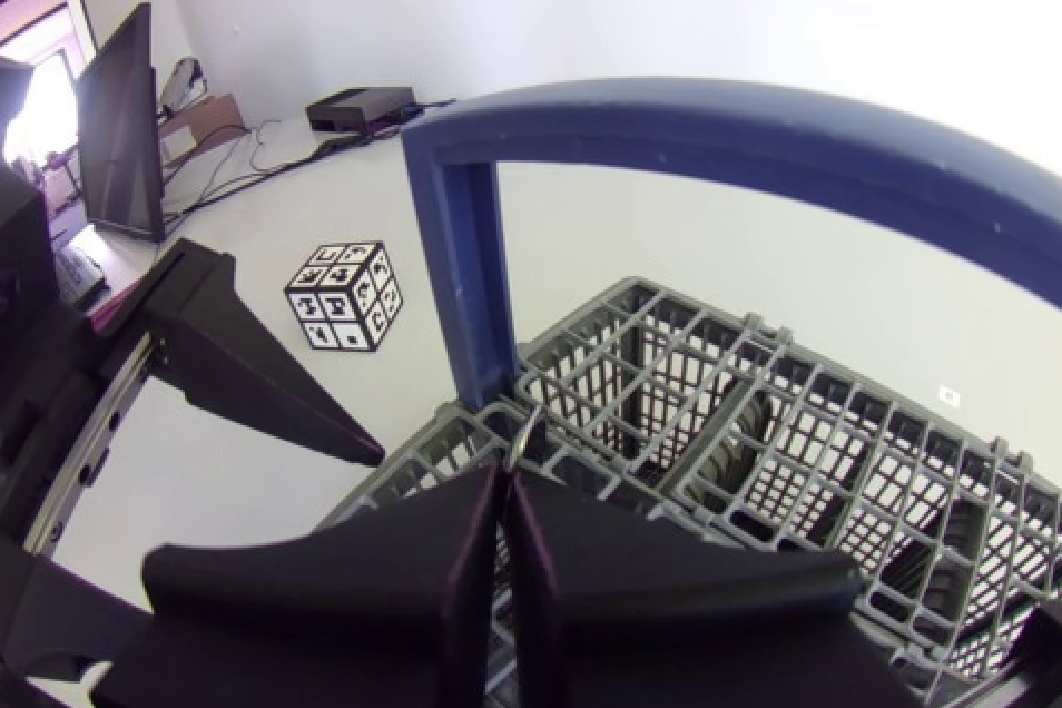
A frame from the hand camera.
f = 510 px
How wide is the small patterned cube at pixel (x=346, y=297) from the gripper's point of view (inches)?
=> 3.2 inches
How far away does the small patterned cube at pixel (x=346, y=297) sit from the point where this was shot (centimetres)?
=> 33.8 centimetres
